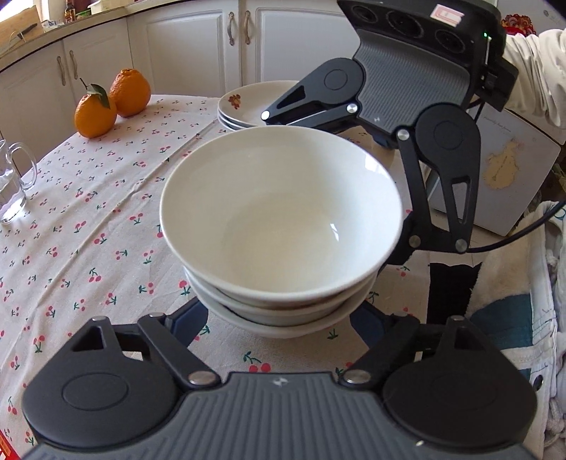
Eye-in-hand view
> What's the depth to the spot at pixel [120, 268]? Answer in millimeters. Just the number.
189
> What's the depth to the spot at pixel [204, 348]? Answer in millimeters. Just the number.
154
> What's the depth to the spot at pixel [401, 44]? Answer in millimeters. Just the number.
113
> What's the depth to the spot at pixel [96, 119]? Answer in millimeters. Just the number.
315
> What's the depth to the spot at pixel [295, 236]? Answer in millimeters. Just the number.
149
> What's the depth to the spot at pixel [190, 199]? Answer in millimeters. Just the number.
126
